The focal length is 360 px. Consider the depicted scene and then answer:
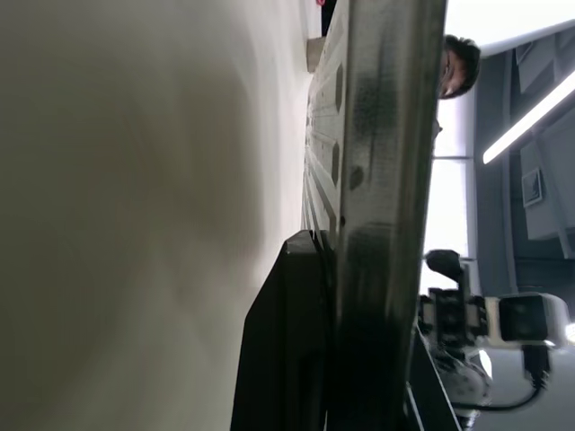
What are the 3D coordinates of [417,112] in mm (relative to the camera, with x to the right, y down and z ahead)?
(20, -16, 55)

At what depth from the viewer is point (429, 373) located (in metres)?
0.07

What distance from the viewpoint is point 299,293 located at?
6.7 cm

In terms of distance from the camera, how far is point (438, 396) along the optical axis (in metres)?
0.06

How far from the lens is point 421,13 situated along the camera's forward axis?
2.03 inches

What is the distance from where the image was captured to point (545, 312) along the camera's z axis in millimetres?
337

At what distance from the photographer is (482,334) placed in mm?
343

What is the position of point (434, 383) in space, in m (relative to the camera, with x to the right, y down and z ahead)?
(0.028, 0.032, 0.066)

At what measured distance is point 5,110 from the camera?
6.9 cm

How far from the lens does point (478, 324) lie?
343mm

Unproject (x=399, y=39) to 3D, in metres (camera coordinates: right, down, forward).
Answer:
(0.017, -0.027, 0.053)

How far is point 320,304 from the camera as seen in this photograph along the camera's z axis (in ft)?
0.21
